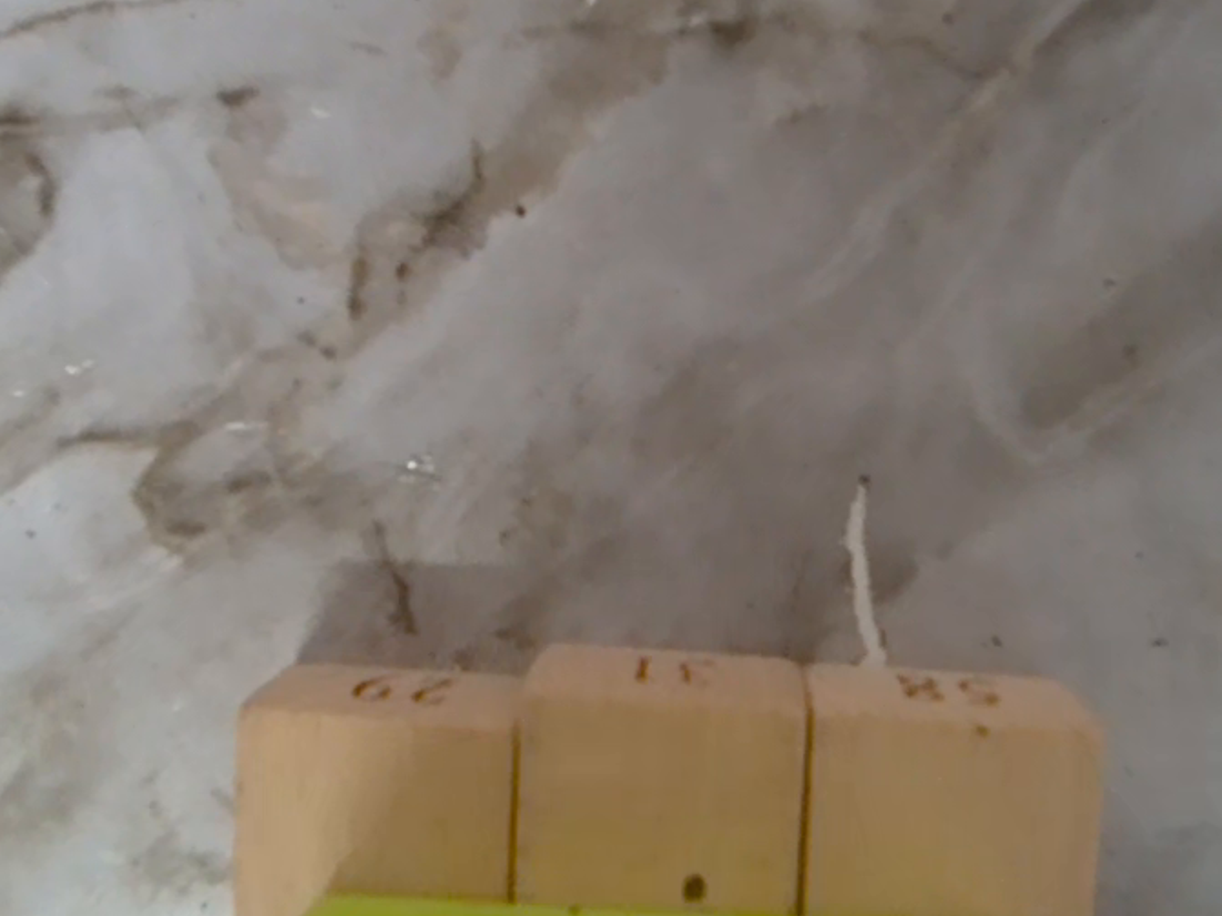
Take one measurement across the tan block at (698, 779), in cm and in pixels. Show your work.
True size ≈ 2.5 cm
Opposite edges: (515, 772), (805, 784)
Size in pixels = √((805 - 515)² + (784 - 772)²) = 290 px
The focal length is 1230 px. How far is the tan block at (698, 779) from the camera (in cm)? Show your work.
Depth = focal length × true size / size in pixels = 1230 × 2.5 / 290 = 10.6 cm
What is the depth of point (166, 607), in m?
0.121
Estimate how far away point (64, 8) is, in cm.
11.7
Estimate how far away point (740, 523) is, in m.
0.117
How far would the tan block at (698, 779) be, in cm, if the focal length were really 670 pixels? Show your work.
Depth = focal length × true size / size in pixels = 670 × 2.5 / 290 = 5.8 cm
